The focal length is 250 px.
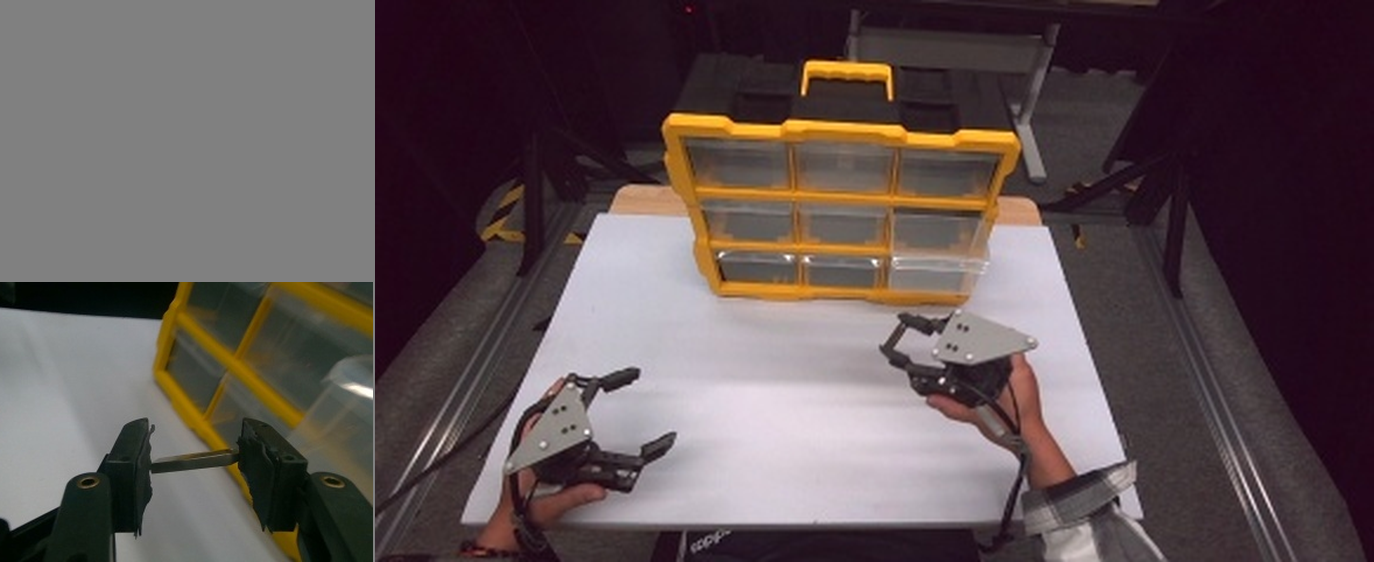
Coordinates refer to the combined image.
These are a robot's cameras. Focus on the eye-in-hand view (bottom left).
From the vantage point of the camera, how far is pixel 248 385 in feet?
0.90

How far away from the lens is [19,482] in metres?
0.23

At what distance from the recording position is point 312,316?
8.45 inches

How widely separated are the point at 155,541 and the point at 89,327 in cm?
41.1

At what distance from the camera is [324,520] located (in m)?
0.06

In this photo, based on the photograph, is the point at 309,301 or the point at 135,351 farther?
the point at 135,351

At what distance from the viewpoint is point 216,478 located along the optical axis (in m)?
0.32

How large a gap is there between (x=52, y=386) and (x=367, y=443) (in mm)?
352

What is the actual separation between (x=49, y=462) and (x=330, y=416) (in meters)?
0.27

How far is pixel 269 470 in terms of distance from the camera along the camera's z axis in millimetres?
76

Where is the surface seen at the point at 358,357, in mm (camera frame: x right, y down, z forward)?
(128, -48, 194)

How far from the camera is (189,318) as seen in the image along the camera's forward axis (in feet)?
1.11

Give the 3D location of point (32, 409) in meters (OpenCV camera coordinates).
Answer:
(-0.185, -0.015, 0.293)

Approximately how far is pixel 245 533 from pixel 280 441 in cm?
22.4

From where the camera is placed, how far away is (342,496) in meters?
0.06

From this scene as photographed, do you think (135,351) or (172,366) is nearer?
(172,366)

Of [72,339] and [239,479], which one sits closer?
[239,479]
